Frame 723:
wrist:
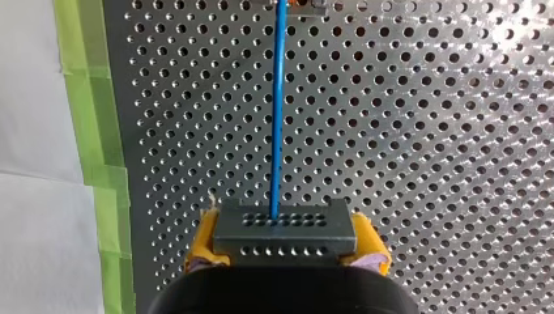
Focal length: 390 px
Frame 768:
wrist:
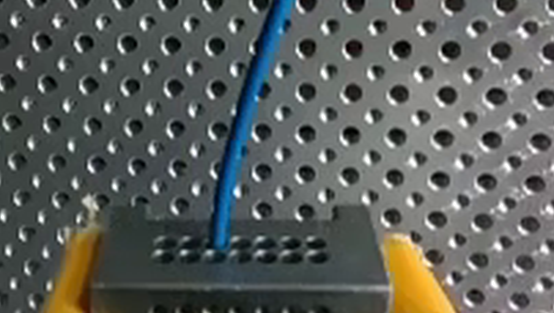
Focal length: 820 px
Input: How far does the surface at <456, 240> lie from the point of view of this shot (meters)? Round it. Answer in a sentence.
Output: The range from the camera to the surface at <456, 240> is 0.39 meters.
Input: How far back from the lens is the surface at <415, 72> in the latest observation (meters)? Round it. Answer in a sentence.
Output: The surface at <415, 72> in the latest observation is at a depth of 0.36 meters.
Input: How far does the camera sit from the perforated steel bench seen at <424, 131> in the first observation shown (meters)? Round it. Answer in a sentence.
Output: Measured from the camera, the perforated steel bench seen at <424, 131> in the first observation shown is 0.36 meters away.
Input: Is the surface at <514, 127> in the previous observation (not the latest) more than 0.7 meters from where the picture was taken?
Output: no
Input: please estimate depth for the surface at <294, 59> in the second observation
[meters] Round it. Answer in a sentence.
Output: The distance from the camera to the surface at <294, 59> in the second observation comes out to 0.36 meters.
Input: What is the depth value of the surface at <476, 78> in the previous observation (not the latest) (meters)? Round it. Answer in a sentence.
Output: The distance between the lens and the surface at <476, 78> in the previous observation (not the latest) is 0.34 meters.
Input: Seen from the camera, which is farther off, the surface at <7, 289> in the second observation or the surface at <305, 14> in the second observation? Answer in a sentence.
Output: Measured from the camera, the farther of the surface at <7, 289> in the second observation and the surface at <305, 14> in the second observation is the surface at <7, 289> in the second observation.
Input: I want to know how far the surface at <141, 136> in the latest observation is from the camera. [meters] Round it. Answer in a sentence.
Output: The surface at <141, 136> in the latest observation sits 0.38 meters from the camera.
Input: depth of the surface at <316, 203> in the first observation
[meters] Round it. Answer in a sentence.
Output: Seen from the camera, the surface at <316, 203> in the first observation lies at a depth of 0.40 meters.
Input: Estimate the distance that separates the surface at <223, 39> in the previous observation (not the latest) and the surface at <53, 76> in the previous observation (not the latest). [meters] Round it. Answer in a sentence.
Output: The segment joining the surface at <223, 39> in the previous observation (not the latest) and the surface at <53, 76> in the previous observation (not the latest) has a length of 0.18 meters.
